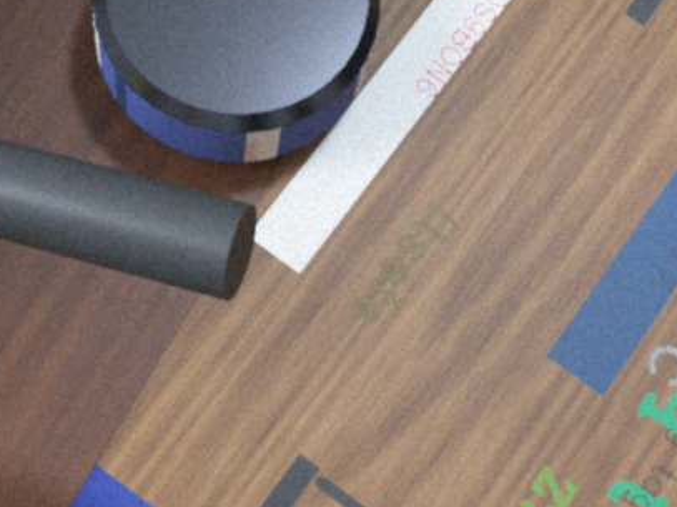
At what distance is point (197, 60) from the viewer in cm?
49.9

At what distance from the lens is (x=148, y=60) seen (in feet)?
1.633

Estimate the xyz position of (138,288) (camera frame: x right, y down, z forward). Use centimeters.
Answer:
(-5.9, 1.0, 51.5)

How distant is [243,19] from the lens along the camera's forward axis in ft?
1.654

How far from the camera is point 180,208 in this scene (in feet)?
1.225

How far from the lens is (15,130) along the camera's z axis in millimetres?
525

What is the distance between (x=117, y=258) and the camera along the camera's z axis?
0.377m

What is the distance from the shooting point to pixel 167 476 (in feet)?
1.644

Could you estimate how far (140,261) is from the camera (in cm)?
37.5

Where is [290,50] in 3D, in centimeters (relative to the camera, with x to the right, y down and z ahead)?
(-1.4, -5.9, 50.3)

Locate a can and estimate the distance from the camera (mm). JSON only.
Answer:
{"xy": [235, 15], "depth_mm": 504}
